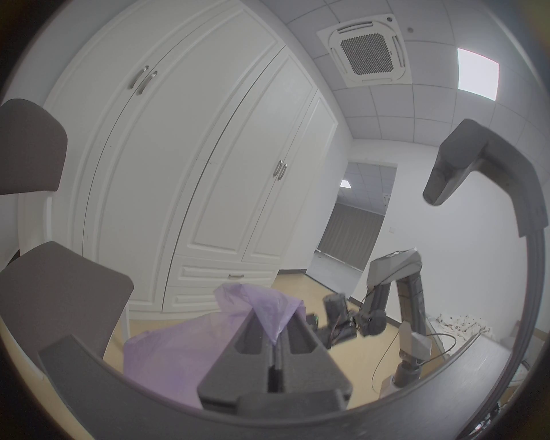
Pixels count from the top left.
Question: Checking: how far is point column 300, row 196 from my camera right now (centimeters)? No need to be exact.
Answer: 107

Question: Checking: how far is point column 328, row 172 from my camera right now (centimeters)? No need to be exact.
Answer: 225

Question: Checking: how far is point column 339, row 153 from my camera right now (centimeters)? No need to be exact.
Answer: 234

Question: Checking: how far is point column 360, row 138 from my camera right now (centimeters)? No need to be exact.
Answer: 247

